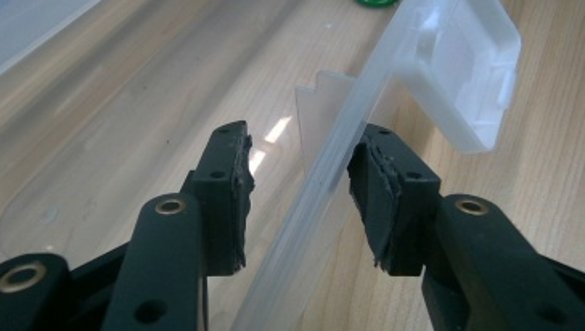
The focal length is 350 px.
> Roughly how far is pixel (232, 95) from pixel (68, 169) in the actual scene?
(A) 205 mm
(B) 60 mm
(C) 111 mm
C
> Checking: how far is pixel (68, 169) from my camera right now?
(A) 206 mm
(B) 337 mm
A
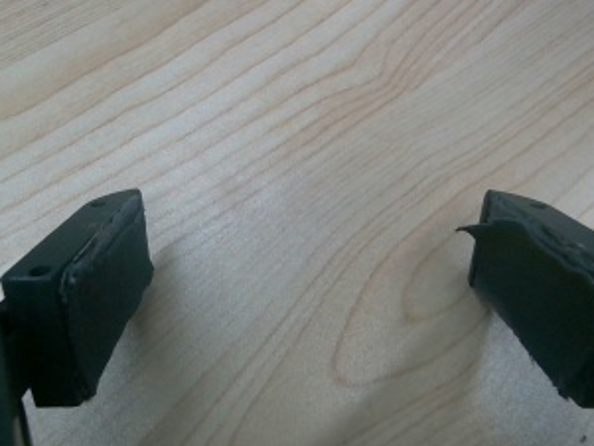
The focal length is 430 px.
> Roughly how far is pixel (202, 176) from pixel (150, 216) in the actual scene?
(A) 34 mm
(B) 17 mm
B
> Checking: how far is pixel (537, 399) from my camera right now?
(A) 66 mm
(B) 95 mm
B
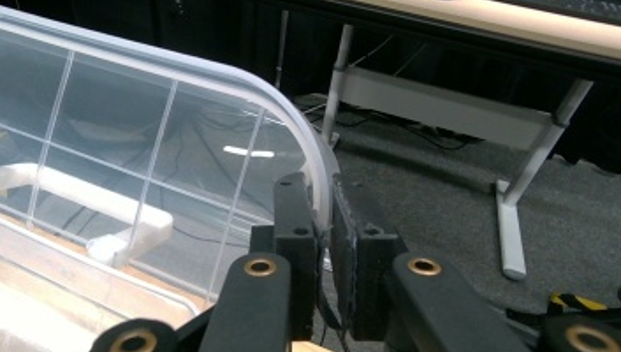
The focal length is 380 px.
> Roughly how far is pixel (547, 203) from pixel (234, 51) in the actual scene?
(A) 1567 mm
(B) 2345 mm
A
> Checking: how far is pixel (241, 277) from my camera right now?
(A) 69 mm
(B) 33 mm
A
